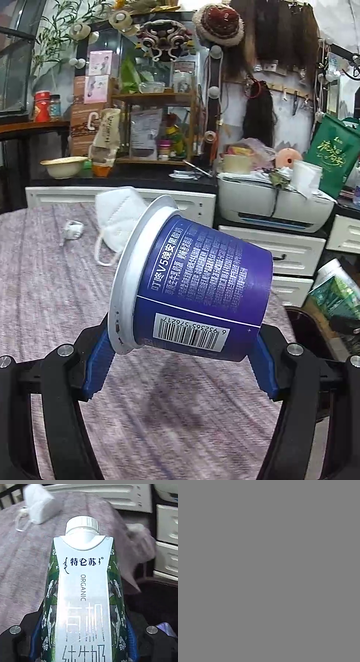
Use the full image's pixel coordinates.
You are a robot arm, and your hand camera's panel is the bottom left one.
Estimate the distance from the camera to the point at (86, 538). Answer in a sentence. It's roughly 4.3 inches from the lens.
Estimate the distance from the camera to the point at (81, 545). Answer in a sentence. It's roughly 4.2 inches from the lens.
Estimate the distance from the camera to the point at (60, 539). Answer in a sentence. It's roughly 4.3 inches from the lens.
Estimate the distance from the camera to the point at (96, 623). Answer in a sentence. It's roughly 3.2 inches from the lens.
